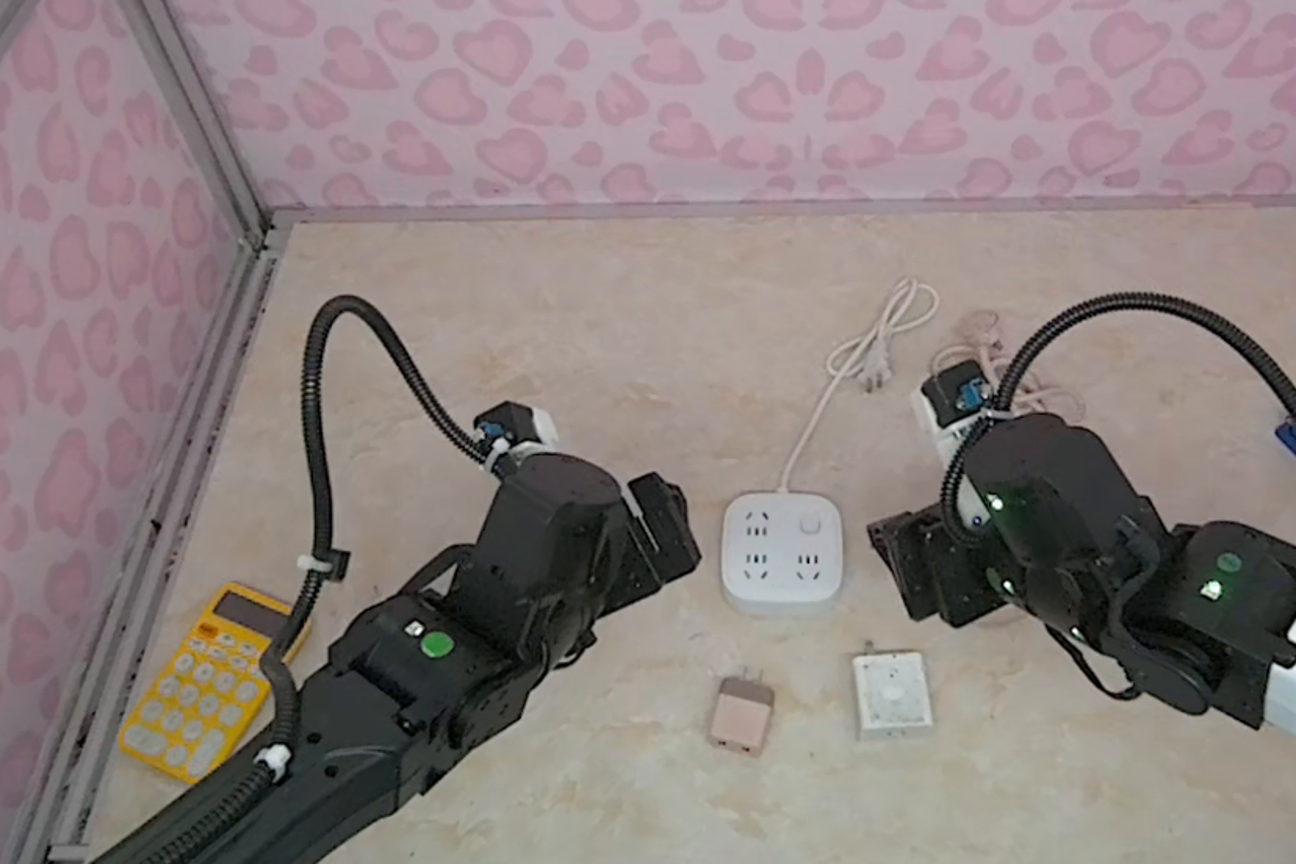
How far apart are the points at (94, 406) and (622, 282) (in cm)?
47.9
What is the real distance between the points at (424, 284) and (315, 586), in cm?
57.9
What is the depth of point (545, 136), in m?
1.199
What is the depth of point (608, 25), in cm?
109.4
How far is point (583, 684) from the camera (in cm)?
91.3
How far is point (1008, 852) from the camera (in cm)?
82.9
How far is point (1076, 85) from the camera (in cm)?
115.5
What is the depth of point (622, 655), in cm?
92.4
